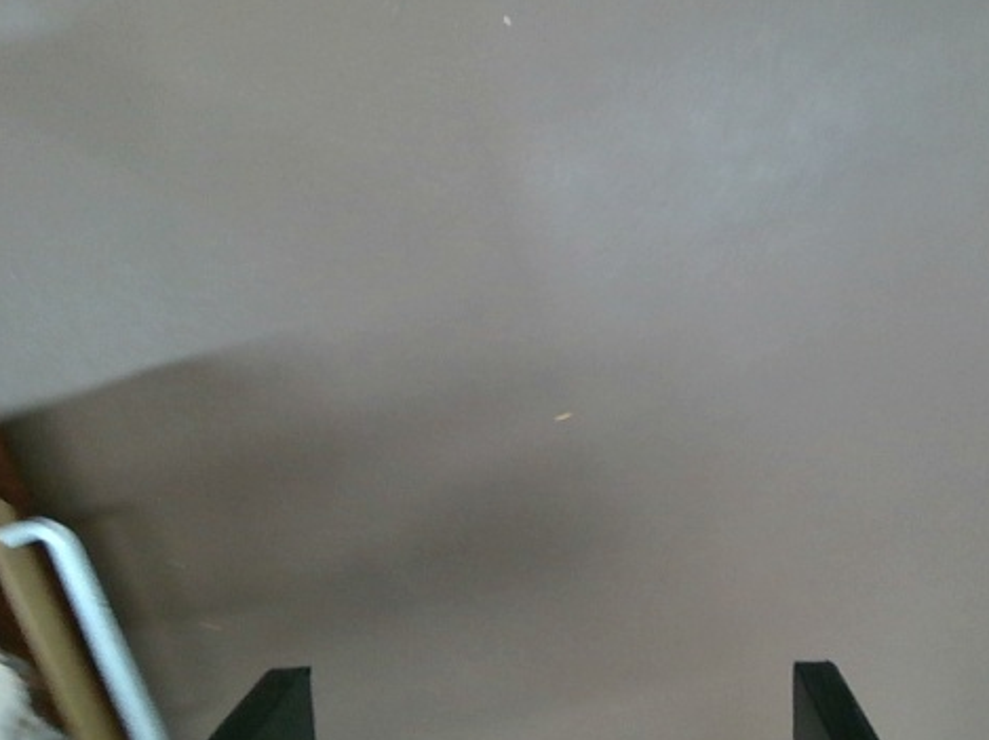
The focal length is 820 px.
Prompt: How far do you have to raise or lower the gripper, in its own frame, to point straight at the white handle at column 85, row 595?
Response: Down: 4.1 in

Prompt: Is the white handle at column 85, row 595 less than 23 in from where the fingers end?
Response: Yes

